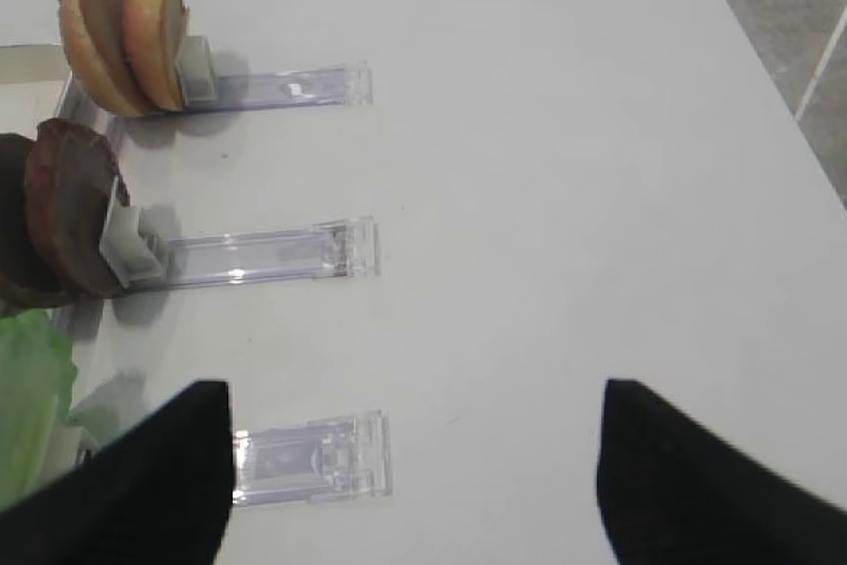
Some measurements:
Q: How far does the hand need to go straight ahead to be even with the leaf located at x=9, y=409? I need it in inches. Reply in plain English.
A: Moving straight along its axis, the tool tip reaches the level of the leaf located at x=9, y=409 after 5.5 in.
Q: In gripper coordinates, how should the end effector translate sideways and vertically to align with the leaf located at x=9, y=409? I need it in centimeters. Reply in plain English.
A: In gripper coordinates, pointing the fingers straight at the leaf located at x=9, y=409 calls for a shift of 16.0 cm left and 8.3 cm down.
